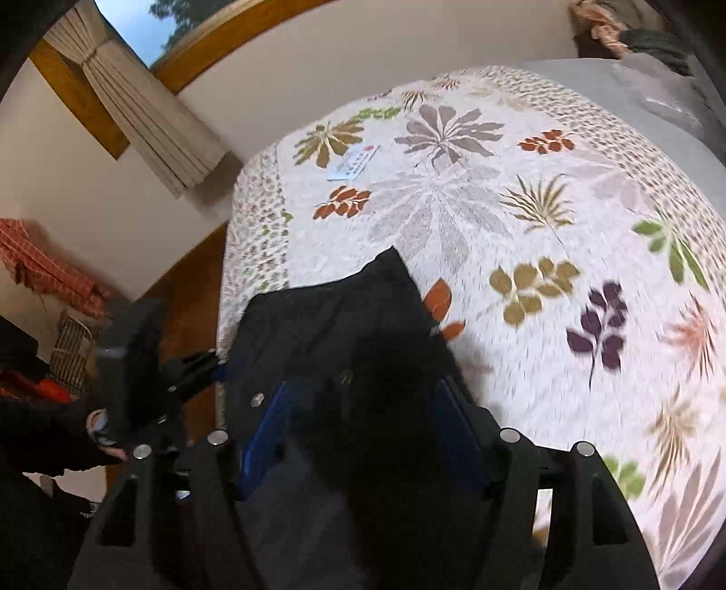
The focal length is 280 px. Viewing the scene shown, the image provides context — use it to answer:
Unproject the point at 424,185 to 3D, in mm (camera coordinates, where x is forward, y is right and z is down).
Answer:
(288, 70, -141)

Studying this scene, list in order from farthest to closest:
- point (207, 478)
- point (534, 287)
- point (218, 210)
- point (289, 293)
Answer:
point (218, 210), point (289, 293), point (534, 287), point (207, 478)

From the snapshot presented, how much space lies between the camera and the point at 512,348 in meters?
0.186

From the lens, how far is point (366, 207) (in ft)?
0.980

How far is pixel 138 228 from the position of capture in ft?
3.180

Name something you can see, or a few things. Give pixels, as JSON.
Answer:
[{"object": "curtain", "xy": [136, 114]}]

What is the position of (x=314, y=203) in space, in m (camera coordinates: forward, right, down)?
(0.337, -0.062, -0.138)

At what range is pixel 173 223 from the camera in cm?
103.2

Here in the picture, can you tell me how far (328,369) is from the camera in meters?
0.226

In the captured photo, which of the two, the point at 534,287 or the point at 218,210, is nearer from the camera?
the point at 534,287

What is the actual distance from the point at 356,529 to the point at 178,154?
1.111 metres

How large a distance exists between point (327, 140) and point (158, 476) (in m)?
0.485

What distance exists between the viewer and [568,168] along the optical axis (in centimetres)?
23.7

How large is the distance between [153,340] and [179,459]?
167 millimetres

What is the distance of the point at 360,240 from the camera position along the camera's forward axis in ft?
0.912

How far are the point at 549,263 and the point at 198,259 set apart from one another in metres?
1.466

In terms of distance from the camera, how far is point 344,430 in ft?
0.650

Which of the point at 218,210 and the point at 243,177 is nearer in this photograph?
the point at 243,177
